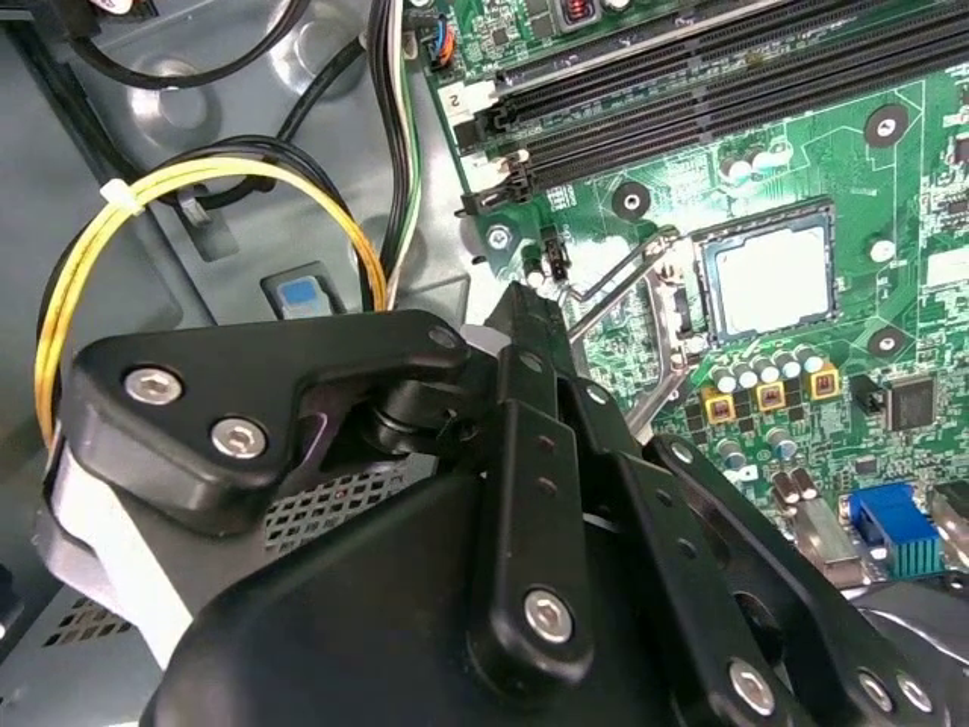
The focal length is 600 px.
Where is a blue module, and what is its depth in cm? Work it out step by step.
Location: (886, 515)
Edges: (869, 545), (924, 516)
Apparent size = √((924 - 869)² + (545 - 516)²) = 62 px
Actual size ≈ 2.2 cm
Distance = focal length · actual size / apparent size = 600 · 2.2 / 62 = 21.3 cm
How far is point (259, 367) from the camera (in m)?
0.08
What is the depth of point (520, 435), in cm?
9.2
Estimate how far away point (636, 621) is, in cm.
7.6
